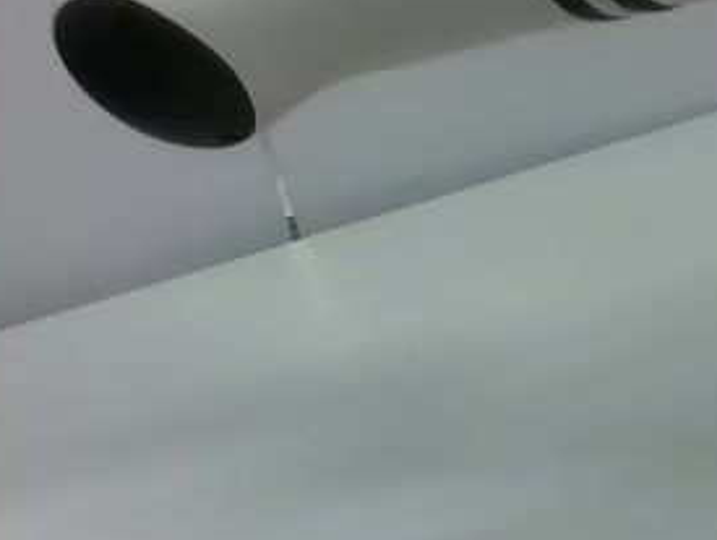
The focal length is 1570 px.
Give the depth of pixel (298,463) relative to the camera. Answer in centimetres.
61.7
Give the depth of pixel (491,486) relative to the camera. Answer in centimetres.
55.7
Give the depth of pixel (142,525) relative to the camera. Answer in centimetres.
60.4
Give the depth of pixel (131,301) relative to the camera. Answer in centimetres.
84.9
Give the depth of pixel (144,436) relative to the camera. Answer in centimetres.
68.0
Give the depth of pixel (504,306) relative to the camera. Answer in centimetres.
71.1
